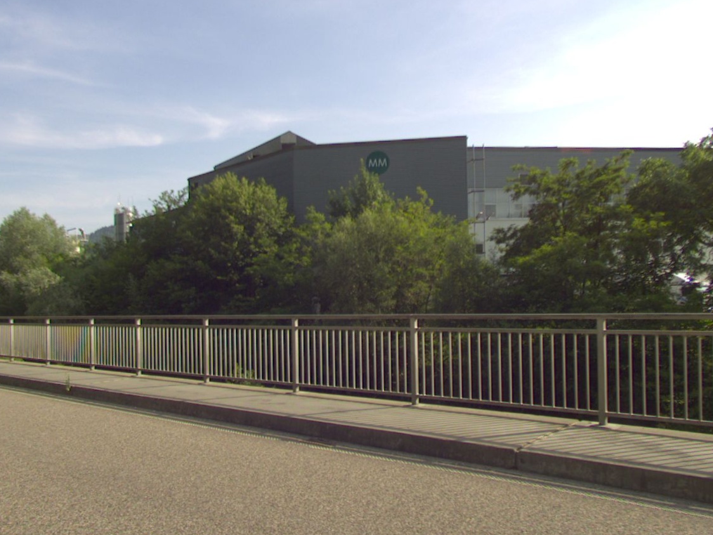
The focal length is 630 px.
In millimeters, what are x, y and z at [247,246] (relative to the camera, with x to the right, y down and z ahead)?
(-8162, -1497, 47011)

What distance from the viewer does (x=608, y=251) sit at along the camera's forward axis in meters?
30.1

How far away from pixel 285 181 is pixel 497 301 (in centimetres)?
2965

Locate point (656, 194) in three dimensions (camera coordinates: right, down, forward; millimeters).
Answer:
(14891, -3493, 32689)

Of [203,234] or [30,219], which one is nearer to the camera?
[203,234]

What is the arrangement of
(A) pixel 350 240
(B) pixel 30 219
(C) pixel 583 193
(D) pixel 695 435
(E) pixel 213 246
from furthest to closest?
(B) pixel 30 219
(E) pixel 213 246
(A) pixel 350 240
(C) pixel 583 193
(D) pixel 695 435

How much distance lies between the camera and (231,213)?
51128mm

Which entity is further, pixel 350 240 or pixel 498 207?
pixel 498 207

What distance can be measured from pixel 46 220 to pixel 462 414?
5902 centimetres

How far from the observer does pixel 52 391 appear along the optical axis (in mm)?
11740

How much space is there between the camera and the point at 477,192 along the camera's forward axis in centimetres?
5786

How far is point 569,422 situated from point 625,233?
414 inches

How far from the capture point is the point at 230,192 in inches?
2018

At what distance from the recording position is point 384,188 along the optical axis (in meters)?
54.3

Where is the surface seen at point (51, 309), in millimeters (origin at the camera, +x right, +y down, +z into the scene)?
(-24087, 3196, 48643)

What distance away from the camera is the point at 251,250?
46575 millimetres

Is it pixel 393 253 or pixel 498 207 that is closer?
pixel 393 253

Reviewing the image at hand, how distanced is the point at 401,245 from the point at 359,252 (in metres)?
2.59

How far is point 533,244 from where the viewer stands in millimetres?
32137

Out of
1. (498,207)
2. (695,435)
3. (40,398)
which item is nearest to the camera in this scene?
(40,398)

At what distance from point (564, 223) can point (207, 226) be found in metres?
27.4

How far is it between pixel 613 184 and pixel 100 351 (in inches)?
1101

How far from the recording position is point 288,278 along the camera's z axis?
3980cm
